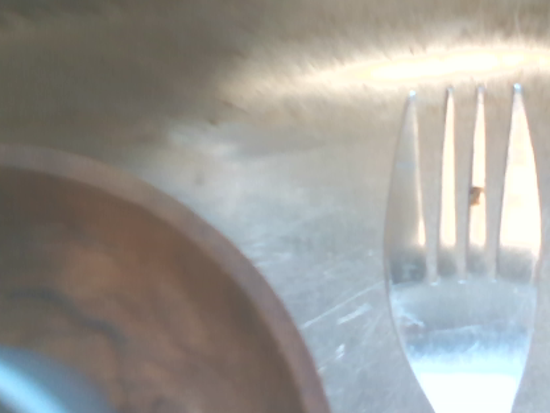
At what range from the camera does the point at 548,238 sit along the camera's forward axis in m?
0.246

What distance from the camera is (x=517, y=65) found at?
25.4 cm

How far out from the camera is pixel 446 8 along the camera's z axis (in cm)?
25.7

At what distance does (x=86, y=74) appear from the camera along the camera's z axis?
0.256 metres

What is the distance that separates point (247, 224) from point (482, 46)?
0.312ft

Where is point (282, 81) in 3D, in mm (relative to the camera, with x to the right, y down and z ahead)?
(3, -40, 256)

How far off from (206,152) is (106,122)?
3.3 cm

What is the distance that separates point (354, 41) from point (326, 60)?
1.1cm

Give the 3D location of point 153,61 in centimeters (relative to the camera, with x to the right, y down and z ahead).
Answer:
(-3.9, -4.6, 25.7)

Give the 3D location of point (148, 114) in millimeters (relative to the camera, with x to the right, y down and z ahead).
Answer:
(-40, -29, 255)

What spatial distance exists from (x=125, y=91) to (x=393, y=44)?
87 mm

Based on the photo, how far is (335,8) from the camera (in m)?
0.258

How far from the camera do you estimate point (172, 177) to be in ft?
0.827

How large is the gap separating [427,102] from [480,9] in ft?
0.116

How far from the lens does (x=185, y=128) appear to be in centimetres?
25.4

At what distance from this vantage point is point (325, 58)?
257 mm

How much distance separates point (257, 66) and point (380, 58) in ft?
0.130

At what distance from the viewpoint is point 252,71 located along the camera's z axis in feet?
0.841
